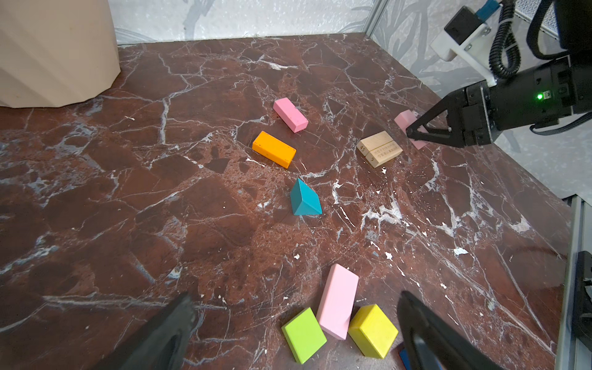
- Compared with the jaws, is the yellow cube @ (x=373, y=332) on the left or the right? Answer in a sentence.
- It's right for the yellow cube @ (x=373, y=332).
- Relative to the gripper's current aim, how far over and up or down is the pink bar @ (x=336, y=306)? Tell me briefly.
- Roughly 0.043 meters to the right and 0.110 meters down.
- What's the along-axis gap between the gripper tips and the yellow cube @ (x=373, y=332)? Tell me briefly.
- Looks like 0.053 meters.
